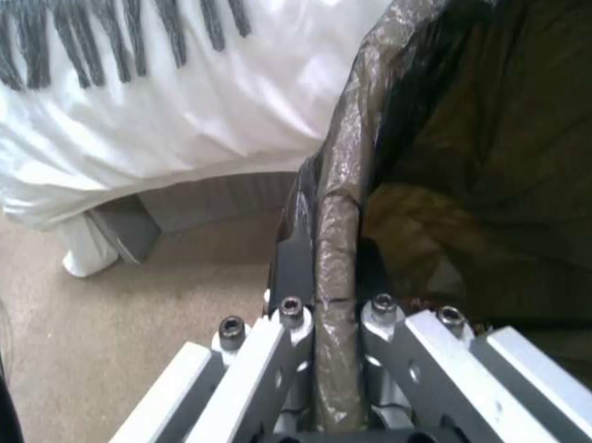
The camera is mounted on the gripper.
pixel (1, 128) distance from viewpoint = 50.3 centimetres.
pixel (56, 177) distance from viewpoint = 53.8 centimetres.
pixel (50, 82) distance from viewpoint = 44.5 centimetres.
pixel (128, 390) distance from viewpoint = 60.7 centimetres.
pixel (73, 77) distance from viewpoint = 43.2 centimetres.
